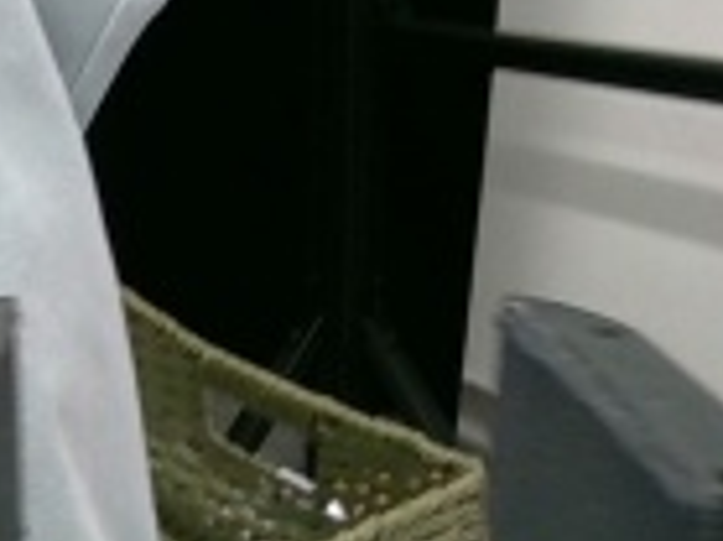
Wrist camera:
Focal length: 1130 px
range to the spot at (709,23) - 4.9 ft.
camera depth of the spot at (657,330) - 5.4 ft.
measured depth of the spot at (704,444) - 0.3 ft.
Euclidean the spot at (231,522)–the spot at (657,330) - 4.1 ft.
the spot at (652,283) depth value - 5.4 ft.
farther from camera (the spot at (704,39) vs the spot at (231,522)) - The spot at (704,39).
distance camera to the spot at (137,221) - 5.2 ft.
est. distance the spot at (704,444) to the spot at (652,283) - 5.3 ft.
